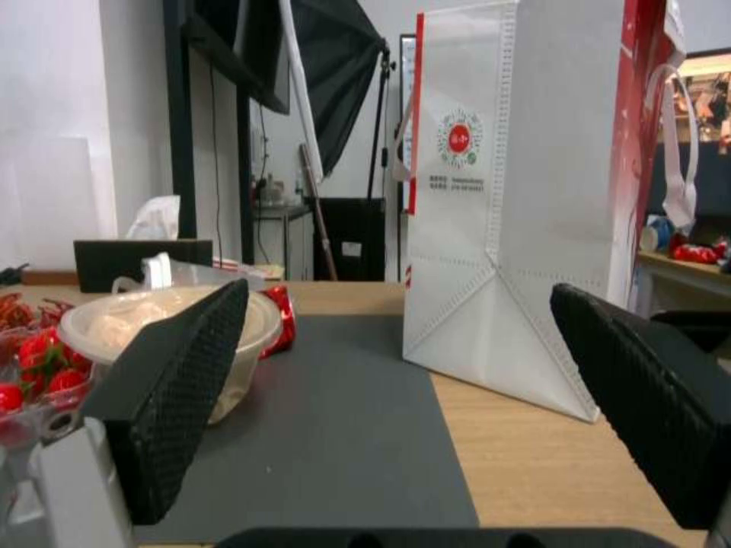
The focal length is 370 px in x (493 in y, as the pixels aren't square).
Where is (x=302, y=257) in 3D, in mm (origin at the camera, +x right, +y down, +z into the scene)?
(-411, -85, 2394)

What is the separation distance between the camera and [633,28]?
267 mm

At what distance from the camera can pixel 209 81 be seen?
1112 mm

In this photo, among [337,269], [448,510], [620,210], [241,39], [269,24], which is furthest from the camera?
[337,269]

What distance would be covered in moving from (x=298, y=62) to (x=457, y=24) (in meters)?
0.970

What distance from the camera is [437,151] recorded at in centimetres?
36.9

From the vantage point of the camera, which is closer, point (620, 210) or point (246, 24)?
point (620, 210)

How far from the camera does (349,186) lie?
2.724 meters

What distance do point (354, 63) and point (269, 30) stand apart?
29.9 cm

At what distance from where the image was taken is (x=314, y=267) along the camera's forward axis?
2.825 m

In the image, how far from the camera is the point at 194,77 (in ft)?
3.310

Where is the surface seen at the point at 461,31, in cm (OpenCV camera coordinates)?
(9.0, -17.2, 34.6)

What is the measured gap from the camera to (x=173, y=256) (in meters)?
0.699

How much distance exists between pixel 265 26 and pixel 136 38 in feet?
1.444

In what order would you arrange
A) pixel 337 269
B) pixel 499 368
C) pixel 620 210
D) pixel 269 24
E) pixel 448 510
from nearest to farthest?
pixel 448 510, pixel 620 210, pixel 499 368, pixel 269 24, pixel 337 269

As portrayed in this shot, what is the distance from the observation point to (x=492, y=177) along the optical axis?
0.343 metres

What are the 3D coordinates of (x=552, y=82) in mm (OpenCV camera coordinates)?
(155, -120, 306)

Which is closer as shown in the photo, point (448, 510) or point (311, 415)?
point (448, 510)

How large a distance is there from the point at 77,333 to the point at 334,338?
0.958 ft

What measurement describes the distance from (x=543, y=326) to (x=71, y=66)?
0.937 m

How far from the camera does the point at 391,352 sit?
0.474 m

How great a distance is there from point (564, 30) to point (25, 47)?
38.55 inches

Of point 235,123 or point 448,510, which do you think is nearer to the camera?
point 448,510
